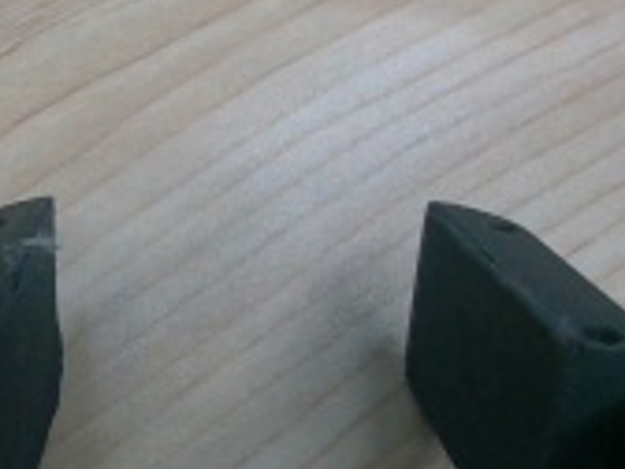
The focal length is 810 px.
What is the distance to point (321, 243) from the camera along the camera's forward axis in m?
0.12

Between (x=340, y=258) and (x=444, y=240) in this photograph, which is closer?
(x=444, y=240)

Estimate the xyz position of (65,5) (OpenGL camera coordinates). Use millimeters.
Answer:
(-43, 40, -136)

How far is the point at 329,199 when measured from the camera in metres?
0.12

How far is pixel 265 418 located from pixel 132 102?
55 mm

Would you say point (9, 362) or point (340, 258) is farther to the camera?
point (340, 258)

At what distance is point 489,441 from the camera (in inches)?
3.24

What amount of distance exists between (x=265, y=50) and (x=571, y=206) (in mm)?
54

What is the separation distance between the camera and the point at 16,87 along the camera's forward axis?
0.411 ft

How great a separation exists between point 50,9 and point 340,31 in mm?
50

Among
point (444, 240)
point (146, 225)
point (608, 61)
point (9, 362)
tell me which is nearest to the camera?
point (9, 362)

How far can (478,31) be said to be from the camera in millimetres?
146

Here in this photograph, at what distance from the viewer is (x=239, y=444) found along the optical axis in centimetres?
10.3

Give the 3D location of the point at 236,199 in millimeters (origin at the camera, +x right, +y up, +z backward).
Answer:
(-12, 5, -122)

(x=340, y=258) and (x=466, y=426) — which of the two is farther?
(x=340, y=258)

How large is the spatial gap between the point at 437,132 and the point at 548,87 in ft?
0.07

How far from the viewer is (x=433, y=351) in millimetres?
95

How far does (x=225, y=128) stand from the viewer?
12.8cm

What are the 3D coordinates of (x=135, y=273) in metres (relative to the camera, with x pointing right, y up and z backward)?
(-0.025, -0.006, -0.113)

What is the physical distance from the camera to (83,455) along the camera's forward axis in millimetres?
99

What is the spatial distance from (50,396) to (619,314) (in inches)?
2.48

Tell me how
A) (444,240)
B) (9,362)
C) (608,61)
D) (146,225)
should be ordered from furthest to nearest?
1. (608,61)
2. (146,225)
3. (444,240)
4. (9,362)
